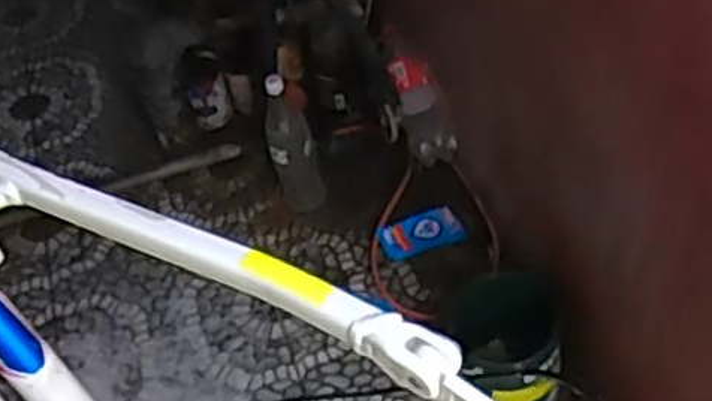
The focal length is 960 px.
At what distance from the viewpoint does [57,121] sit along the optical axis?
2.118 meters

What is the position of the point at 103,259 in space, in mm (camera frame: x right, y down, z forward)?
(-479, 112, 1860)

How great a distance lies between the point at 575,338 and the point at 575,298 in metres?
0.061

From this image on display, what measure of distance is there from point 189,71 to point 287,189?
33.9 cm

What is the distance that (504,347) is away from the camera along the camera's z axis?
58.55 inches

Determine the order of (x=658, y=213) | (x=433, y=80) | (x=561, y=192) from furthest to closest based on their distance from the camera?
1. (x=433, y=80)
2. (x=561, y=192)
3. (x=658, y=213)

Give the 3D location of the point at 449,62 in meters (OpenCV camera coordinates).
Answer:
(0.156, -0.231, 1.597)

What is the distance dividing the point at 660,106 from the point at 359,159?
3.794 ft

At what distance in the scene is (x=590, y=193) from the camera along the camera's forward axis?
4.072ft

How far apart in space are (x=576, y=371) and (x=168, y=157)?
95.1cm

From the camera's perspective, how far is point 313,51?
189.9cm

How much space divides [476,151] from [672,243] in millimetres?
652

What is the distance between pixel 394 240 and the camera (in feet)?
5.746

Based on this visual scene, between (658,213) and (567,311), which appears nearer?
(658,213)

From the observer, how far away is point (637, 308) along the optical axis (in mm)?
1177

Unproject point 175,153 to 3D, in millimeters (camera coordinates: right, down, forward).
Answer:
(-363, -95, 1963)

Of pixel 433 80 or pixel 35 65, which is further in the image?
pixel 35 65

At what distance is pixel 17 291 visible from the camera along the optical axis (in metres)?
1.826

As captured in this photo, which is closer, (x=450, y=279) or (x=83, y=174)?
(x=450, y=279)

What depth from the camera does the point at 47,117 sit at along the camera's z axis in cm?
213.1

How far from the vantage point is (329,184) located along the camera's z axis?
6.169 feet

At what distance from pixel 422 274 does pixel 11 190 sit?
3.963 feet

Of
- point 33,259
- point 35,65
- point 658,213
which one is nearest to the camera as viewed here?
point 658,213
